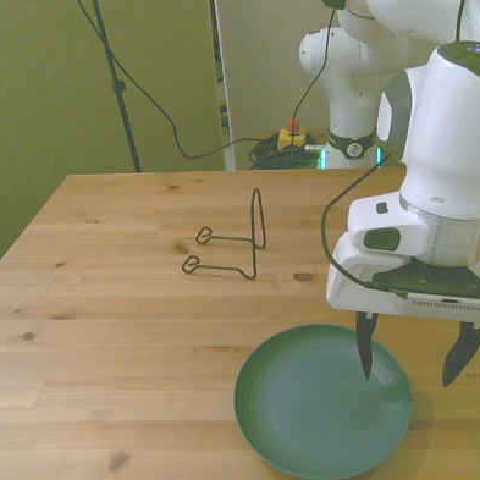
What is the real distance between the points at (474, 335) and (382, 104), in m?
0.25
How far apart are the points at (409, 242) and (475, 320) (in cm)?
12.5
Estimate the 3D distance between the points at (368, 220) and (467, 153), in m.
0.10
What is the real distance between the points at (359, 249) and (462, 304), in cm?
11.9
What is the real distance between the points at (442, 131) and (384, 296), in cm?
17.4
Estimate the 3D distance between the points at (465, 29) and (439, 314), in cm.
32.9
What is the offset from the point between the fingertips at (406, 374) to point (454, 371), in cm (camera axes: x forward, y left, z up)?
-2.3, -4.6, 1.1
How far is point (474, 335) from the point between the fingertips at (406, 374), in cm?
9.2
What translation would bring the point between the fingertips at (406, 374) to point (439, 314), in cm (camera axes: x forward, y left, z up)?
-6.0, -1.6, 8.0
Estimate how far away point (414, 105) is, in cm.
41.2
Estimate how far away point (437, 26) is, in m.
0.58
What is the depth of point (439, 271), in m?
0.43
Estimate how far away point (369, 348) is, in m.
0.50
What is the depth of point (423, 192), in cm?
40.1
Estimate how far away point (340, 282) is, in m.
0.46
